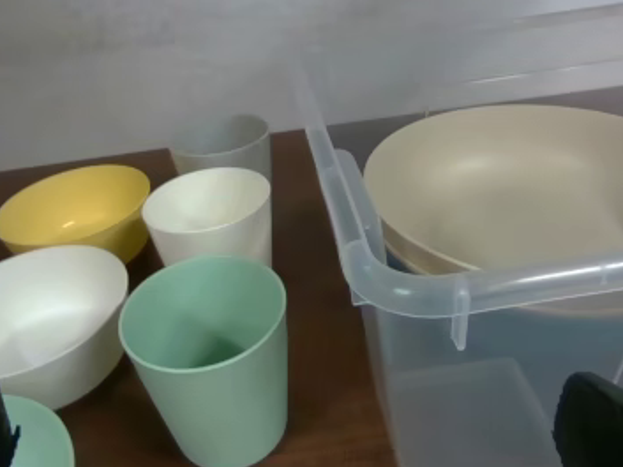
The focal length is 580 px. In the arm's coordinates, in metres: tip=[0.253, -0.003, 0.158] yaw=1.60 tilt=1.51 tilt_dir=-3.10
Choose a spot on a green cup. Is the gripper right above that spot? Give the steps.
Green cup: at (203, 325)
Where the gripper would land: below the picture
Error right in the picture ≈ -0.058 m
Error up in the picture ≈ 0.160 m
Picture right, in the arm's axes = (cos(yaw), sin(yaw)) = (cos(1.60), sin(1.60)) = (-0.029, 1.000)
Picture up, in the arm's axes = (-sin(yaw), cos(yaw)) = (-1.000, -0.029)
Move = error right × picture right + error up × picture up = -0.058 × (-0.029, 1.000) + 0.160 × (-1.000, -0.029) = (-0.158, -0.063) m
Goal = tip + move = (0.253, -0.003) + (-0.158, -0.063) = (0.095, -0.066) m
Distance to move = √((-0.158)² + (-0.063)²) = 0.170 m
Lined up (within 0.02 m)? 0.170 ≥ 0.02, so no
